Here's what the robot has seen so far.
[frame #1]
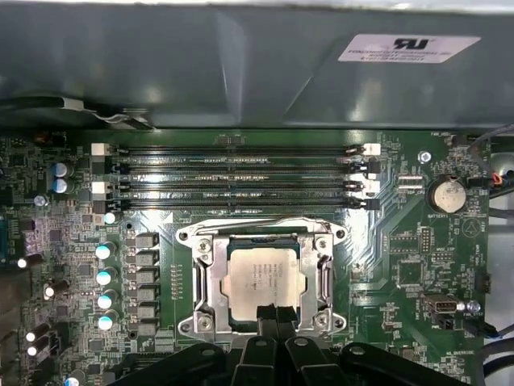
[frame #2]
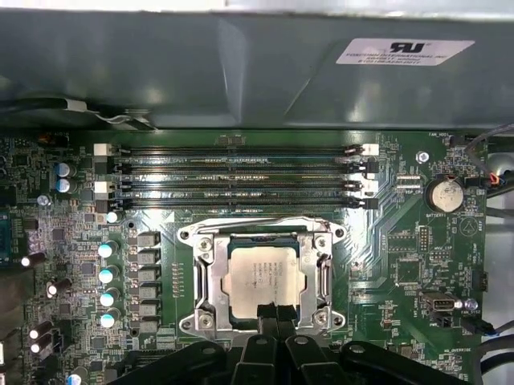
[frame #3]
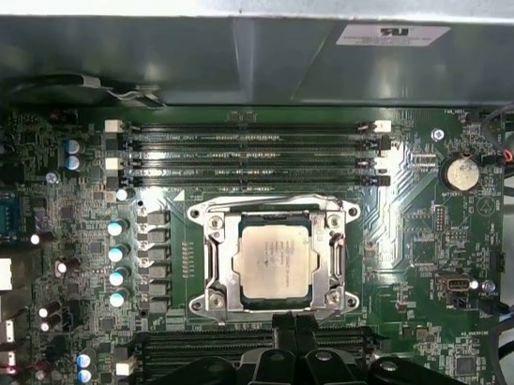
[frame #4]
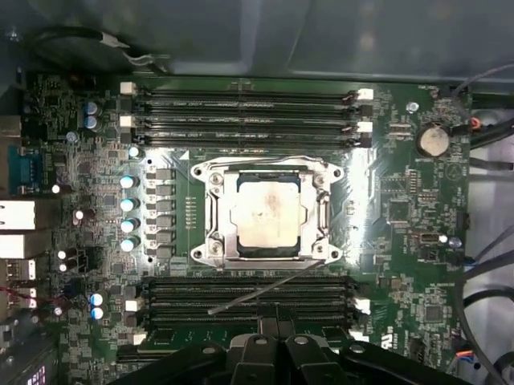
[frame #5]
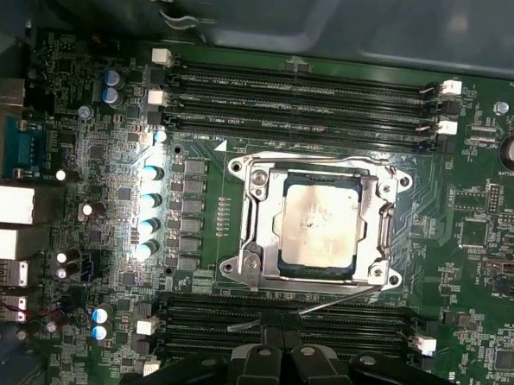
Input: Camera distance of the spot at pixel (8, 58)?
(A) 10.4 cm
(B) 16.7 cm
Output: B
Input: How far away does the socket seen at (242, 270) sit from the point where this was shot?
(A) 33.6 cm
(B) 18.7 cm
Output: B
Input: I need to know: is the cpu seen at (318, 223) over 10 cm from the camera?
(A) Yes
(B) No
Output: A
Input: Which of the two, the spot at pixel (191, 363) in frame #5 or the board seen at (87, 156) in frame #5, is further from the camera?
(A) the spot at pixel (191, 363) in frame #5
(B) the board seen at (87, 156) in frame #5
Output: B
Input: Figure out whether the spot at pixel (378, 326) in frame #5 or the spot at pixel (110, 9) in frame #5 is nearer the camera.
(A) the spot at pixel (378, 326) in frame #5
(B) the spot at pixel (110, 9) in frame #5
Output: B
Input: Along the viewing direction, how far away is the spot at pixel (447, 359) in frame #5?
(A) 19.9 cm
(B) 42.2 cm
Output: A
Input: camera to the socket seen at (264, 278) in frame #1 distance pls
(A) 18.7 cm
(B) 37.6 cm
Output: A
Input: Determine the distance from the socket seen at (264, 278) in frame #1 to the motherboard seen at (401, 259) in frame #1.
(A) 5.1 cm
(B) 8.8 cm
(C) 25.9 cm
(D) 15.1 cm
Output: B
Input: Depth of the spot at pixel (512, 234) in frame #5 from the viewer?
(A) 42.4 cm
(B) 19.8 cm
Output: B
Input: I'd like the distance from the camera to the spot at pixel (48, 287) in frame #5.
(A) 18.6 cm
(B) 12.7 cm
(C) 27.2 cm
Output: A
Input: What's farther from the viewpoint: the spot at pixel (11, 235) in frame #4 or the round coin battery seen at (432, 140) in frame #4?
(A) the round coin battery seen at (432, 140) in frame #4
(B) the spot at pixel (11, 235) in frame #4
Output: A
